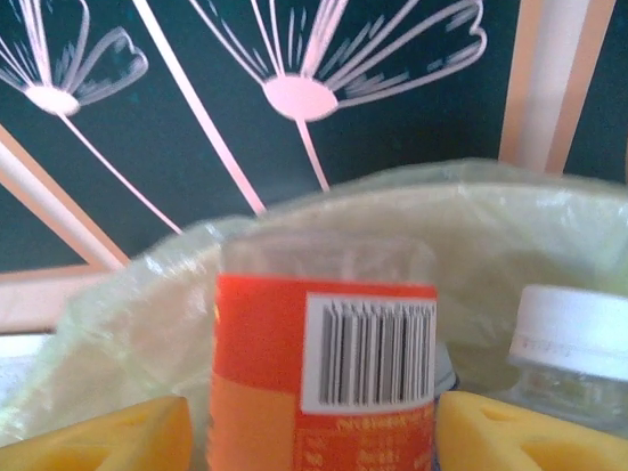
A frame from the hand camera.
- If the camera had to dodge the white-capped bottle at column 577, row 338, which way should it dodge, right or left?
- left
- Is 'go left' good advice for getting the gripper to the white-capped bottle at column 577, row 338, judging by the camera view?
- no
- Imagine walking toward the camera from a point far beyond both objects along its line of sight. Which would you reach second, the orange-labelled bottle at column 321, row 360 or the white-capped bottle at column 577, row 338?
- the orange-labelled bottle
